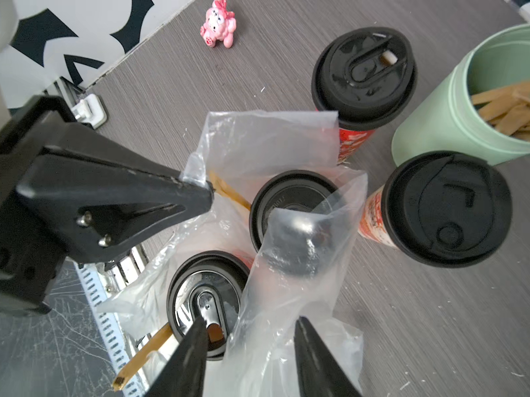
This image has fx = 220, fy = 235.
In this photo, the way the red cup at pixel (x=363, y=74) must go, left or right, to reach the red-and-cream cup at pixel (x=448, y=209) is right.
Gripper direction (vertical, image) to get closer to the green cup at pixel (x=437, y=127): up.
Considering only the image's vertical axis, the way the red-and-cream cup at pixel (x=448, y=209) lies from the green cup at pixel (x=437, y=127) is down.
Sliding the red cup at pixel (x=363, y=74) over to the red-and-cream cup at pixel (x=448, y=209) would move it in the image in this vertical direction: down.
